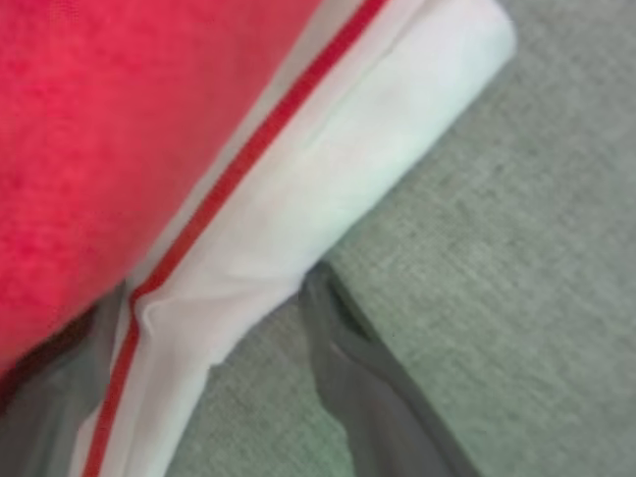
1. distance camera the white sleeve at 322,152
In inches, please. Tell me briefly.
Maybe 3 in.
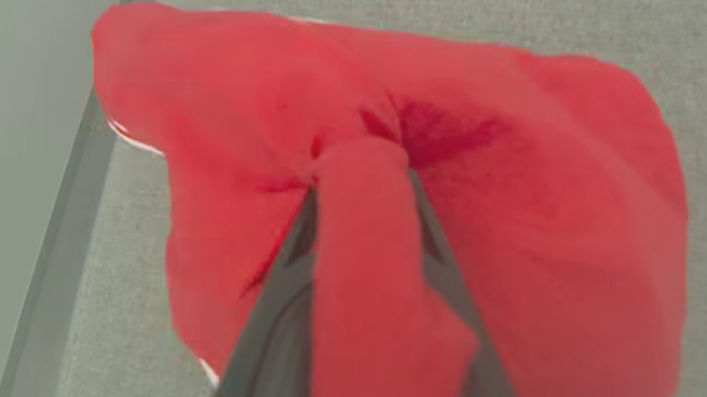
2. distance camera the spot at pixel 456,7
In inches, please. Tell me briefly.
Maybe 9 in.
